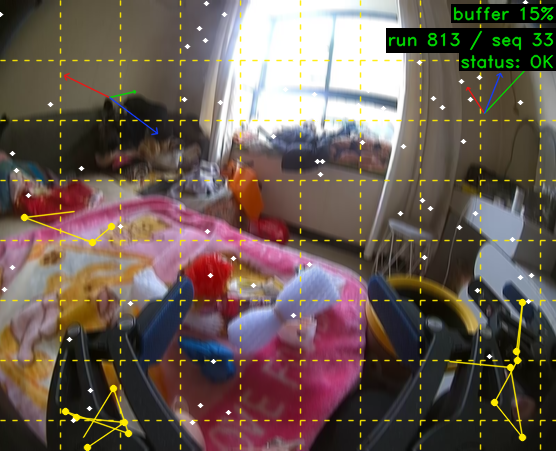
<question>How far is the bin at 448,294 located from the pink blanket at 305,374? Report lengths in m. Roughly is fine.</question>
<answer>0.39 meters.</answer>
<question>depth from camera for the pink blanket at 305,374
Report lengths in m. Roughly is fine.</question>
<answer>0.22 meters.</answer>
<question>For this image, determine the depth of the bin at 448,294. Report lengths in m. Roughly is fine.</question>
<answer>0.36 meters.</answer>
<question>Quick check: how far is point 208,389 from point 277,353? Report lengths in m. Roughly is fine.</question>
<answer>0.11 meters.</answer>
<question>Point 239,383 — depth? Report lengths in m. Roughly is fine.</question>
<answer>0.20 meters.</answer>
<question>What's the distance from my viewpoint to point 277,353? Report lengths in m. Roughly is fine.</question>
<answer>0.25 meters.</answer>
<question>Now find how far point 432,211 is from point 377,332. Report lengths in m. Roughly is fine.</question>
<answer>1.31 meters.</answer>
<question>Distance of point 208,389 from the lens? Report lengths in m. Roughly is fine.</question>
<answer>0.18 meters.</answer>
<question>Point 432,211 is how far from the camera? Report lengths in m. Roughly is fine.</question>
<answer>1.19 meters.</answer>
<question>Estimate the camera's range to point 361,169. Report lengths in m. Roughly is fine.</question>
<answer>1.45 meters.</answer>
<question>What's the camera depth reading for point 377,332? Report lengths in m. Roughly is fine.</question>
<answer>0.28 meters.</answer>
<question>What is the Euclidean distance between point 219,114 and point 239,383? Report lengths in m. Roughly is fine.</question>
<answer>1.95 meters.</answer>
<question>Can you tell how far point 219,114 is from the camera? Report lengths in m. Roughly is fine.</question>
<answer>1.70 meters.</answer>
